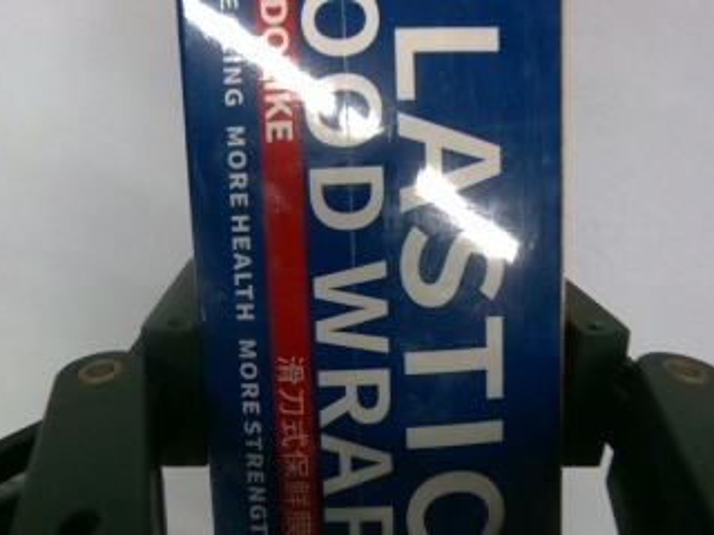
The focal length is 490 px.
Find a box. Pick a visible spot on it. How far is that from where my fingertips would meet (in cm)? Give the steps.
Where the fingertips would meet: at (374, 295), depth ≈ 11.2 cm
Box: at (373, 105), depth ≈ 6.6 cm
Forward = object depth - fingertip depth = 6.6 - 11.2 = -4.6 cm
Right of the fingertips ≈ -0.4 cm
Down from the fingertips ≈ -2.9 cm
Distance = √(forward² + right² + down²) = √((-4.6)² + (-0.4)² + (-2.9)²) = 5.5 cm
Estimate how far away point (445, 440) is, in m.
0.073
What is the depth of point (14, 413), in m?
0.156
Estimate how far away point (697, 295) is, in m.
0.156
